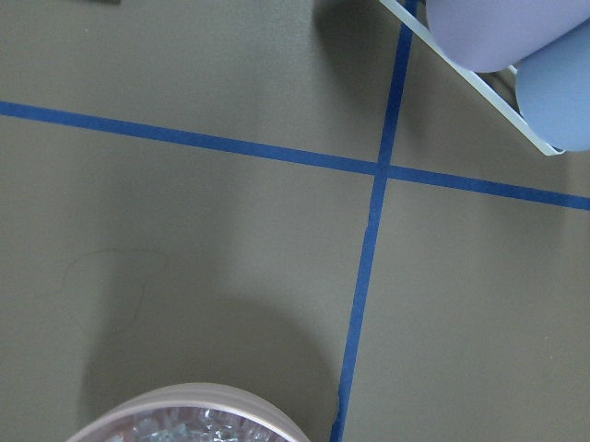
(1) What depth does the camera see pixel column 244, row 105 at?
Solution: Roughly 12.7 inches.
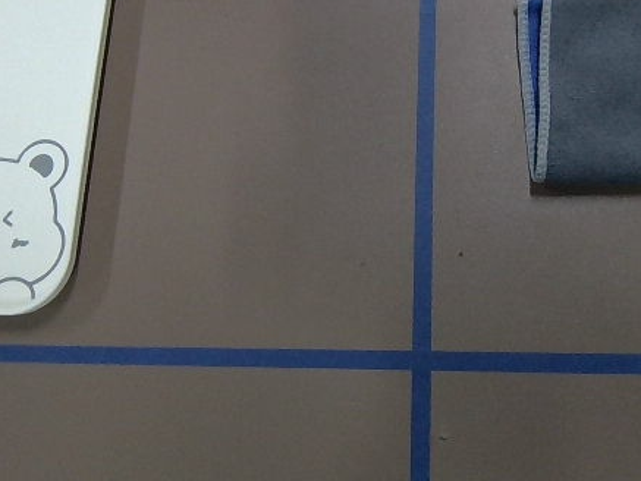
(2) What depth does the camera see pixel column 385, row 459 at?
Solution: Roughly 13.8 inches.
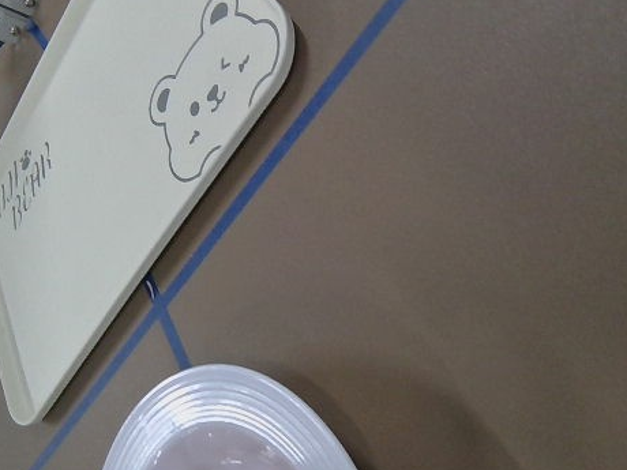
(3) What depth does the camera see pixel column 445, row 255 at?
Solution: Roughly 10.9 inches.
